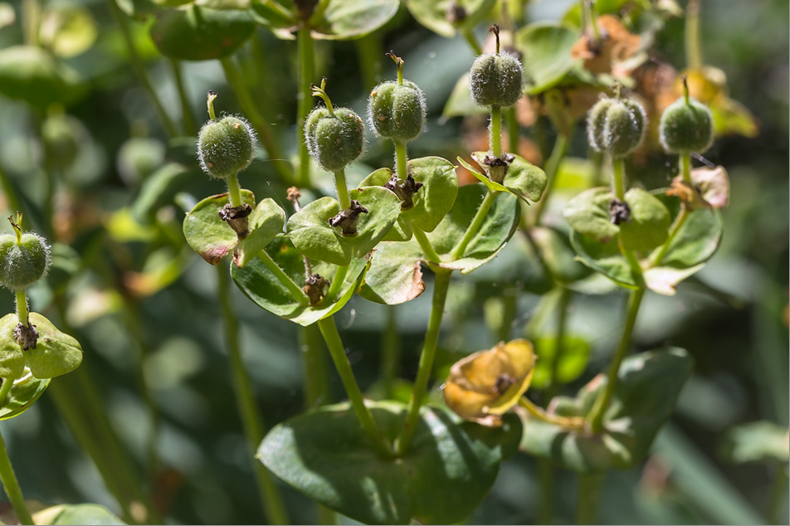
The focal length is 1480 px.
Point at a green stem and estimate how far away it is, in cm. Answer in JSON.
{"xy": [426, 361], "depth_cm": 15.9}
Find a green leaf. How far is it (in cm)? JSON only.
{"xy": [621, 415], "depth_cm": 17.9}
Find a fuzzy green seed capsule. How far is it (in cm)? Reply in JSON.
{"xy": [226, 146], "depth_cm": 14.7}
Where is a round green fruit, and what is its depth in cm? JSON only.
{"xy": [335, 137], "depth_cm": 14.5}
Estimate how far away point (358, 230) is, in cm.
14.6
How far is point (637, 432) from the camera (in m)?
0.18
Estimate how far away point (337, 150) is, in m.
0.14
